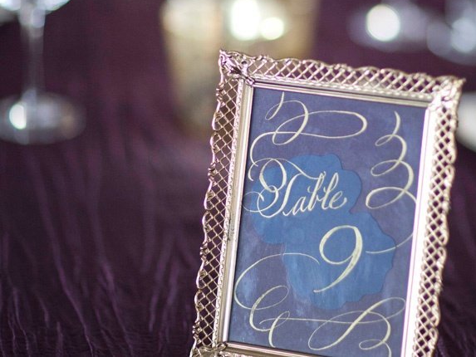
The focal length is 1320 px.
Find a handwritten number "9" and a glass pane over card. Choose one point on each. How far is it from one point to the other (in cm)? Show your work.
Handwritten number "9": at (344, 261), depth ≈ 78.1 cm
Glass pane over card: at (326, 222), depth ≈ 78.4 cm
Gap in the image plane ≈ 2.5 cm
Depth gap = 78.4 - 78.1 = 0.3 cm
Straight-line distance = √(gap in the image plane² + depth gap²) = √(2.5² + 0.3²) = 2.5 cm
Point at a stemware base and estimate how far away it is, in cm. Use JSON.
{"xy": [390, 26], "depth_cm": 129.2}
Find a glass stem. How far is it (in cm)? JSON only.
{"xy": [32, 51], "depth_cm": 112.0}
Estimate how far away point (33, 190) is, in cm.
99.7
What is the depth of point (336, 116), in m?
0.787
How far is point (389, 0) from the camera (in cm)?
138.5
